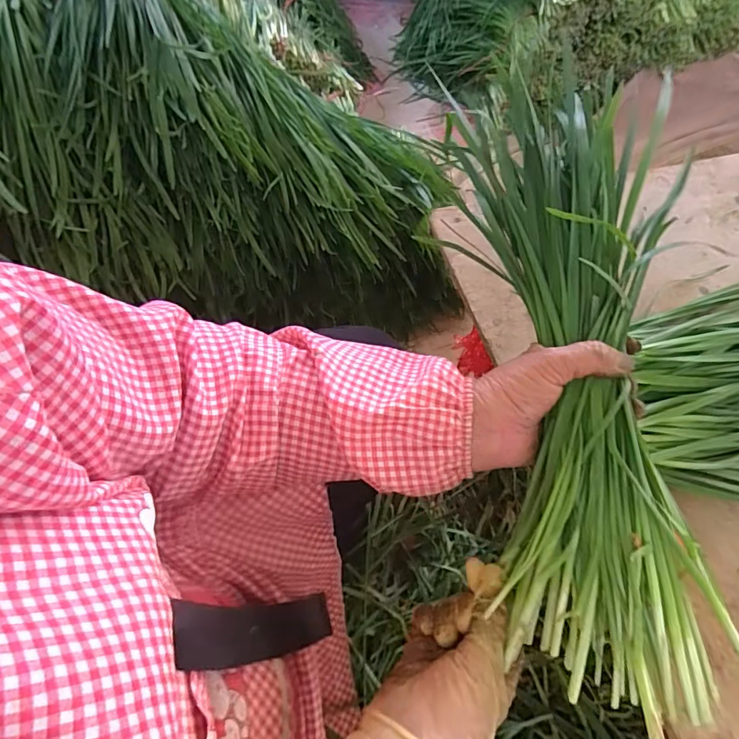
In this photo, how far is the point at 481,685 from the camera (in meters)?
0.282

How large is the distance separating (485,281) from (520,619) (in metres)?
0.331

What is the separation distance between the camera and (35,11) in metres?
0.518

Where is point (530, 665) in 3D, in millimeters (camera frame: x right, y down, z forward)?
(180, 320, 554)

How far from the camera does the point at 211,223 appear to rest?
0.583 metres

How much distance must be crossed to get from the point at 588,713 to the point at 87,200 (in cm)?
77.7

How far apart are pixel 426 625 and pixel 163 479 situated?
192mm

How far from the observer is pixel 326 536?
40.5 cm

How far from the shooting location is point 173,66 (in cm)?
50.6

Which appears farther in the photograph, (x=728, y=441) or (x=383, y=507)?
(x=383, y=507)

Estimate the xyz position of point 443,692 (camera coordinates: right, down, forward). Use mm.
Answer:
(42, 174, 280)

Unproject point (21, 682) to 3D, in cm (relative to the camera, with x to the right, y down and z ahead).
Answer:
(-10.1, 9.0, 16.0)

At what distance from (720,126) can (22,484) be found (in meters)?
1.601

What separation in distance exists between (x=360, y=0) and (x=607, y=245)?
155.8 cm

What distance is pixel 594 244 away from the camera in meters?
0.314

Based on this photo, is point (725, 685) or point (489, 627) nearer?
point (489, 627)

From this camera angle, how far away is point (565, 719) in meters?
0.547

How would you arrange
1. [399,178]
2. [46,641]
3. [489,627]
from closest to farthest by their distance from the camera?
[46,641]
[489,627]
[399,178]

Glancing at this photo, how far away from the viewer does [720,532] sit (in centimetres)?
39.8

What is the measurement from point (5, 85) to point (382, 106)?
868 millimetres

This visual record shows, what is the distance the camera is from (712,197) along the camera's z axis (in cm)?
57.3

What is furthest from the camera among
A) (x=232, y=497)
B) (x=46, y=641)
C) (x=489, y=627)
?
(x=232, y=497)

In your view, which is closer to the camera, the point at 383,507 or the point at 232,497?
the point at 232,497
